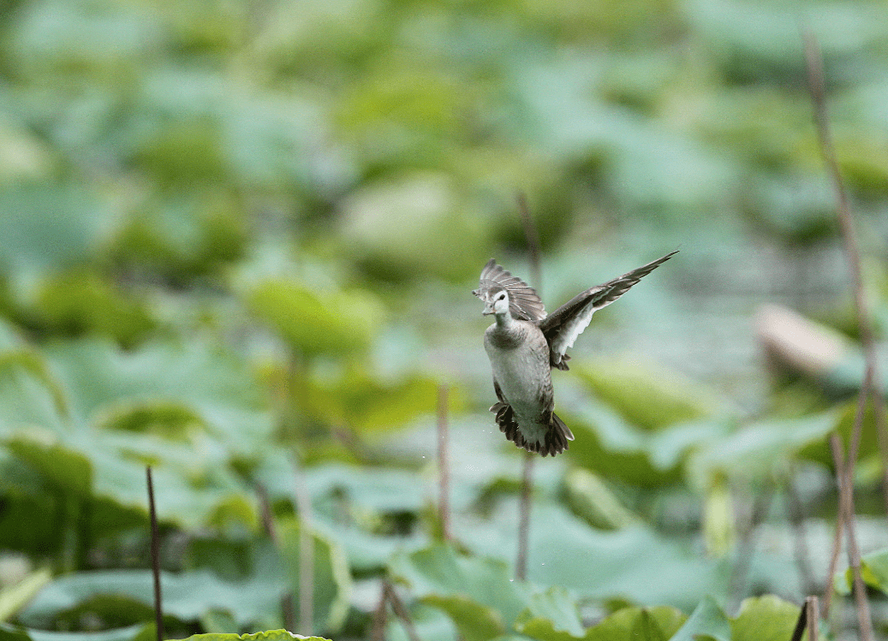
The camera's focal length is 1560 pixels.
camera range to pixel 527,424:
2.36 metres
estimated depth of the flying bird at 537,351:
2.33 metres
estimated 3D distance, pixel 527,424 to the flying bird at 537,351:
0.12 metres
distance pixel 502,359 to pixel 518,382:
0.05 metres
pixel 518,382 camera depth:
2.29 metres
